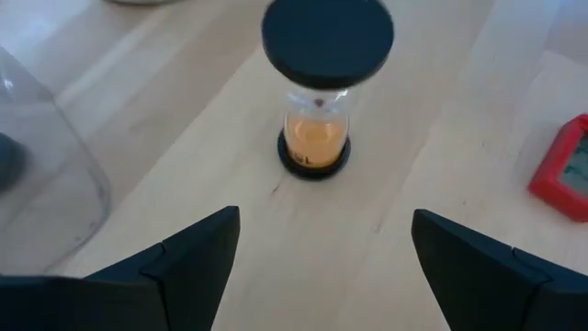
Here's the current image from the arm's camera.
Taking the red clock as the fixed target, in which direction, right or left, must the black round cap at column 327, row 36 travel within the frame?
right

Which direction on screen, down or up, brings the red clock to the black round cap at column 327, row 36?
up

